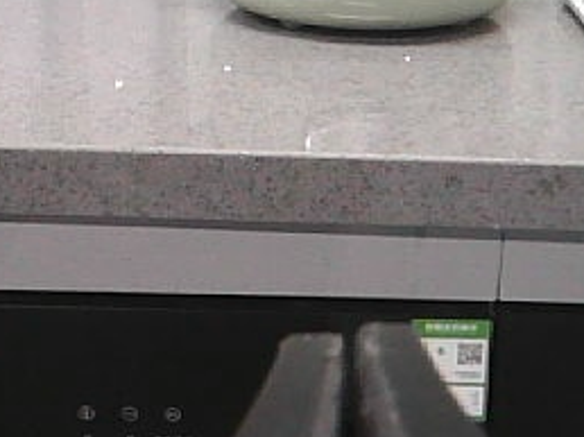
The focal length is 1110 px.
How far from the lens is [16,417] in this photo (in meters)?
0.665

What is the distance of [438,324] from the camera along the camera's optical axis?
0.634 meters

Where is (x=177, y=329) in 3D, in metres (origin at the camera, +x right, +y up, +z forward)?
(-0.063, -0.062, 0.639)

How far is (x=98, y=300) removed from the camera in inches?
24.92

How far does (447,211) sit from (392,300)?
0.217 feet

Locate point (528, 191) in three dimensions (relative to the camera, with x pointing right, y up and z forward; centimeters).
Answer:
(12.4, 1.4, 58.4)

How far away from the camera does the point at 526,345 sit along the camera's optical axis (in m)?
0.637

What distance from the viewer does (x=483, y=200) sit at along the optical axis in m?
0.588

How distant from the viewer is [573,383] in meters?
0.646

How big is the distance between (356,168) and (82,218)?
150mm

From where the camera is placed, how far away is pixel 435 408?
0.322 feet

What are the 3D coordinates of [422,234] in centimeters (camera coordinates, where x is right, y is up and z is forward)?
(7.1, -0.9, 60.6)

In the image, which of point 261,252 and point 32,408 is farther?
point 32,408

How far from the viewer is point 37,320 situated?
63.9 centimetres

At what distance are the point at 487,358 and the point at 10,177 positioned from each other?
28.1 centimetres

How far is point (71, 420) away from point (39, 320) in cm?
6.5

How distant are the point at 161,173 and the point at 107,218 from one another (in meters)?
0.041

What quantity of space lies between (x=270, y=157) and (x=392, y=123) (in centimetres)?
8.6

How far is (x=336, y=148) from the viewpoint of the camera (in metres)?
0.598
